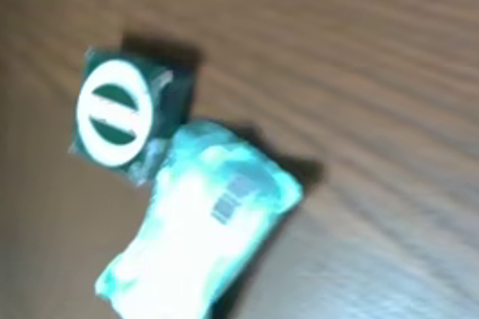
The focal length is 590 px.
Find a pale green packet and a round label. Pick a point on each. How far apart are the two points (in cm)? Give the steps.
Pale green packet: at (227, 193), depth ~ 27.7 cm
Round label: at (116, 103), depth ~ 31.9 cm
Gap in the image plane ~ 7.7 cm
Depth gap = 31.9 - 27.7 = 4.2 cm
Distance = sqrt(gap in the image plane**2 + depth gap**2) = sqrt(7.7**2 + 4.2**2) = 8.8 cm
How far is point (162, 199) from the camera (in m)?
0.294
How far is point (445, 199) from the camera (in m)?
0.243
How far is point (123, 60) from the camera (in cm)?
31.9
